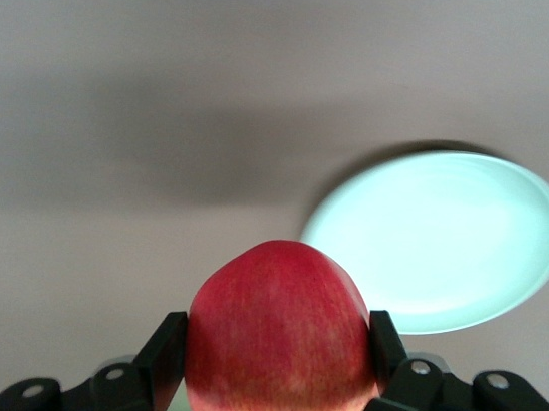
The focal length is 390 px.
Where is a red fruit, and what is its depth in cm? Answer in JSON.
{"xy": [278, 352], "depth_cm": 12.6}
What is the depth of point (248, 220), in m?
0.362
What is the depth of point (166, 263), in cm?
39.9
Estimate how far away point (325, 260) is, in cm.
16.2
